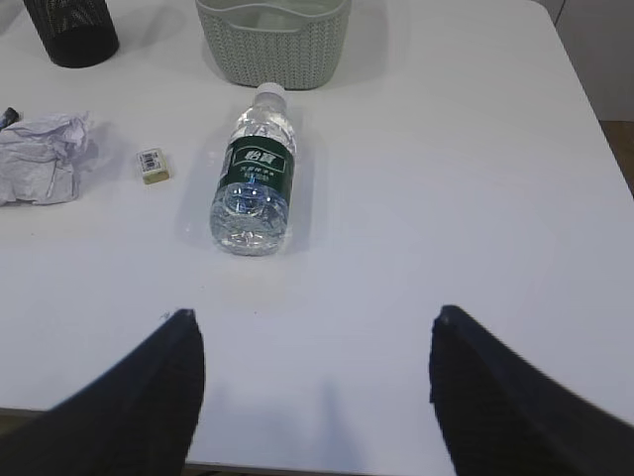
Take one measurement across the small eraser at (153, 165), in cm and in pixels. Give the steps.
Actual span: about 2.2 cm
Edges: (141, 169), (166, 162)
Span in pixels = sqrt((166 - 141)^2 + (169 - 162)^2) = 26 px
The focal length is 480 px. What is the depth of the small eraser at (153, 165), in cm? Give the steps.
Distance = focal length * actual span / span in pixels = 480 * 2.2 / 26 = 40.6 cm
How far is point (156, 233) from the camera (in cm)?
41.0
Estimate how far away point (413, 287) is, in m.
0.378
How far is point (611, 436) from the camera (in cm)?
6.7
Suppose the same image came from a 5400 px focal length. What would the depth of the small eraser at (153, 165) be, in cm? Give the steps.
Distance = focal length * actual span / span in pixels = 5400 * 2.2 / 26 = 456.9 cm
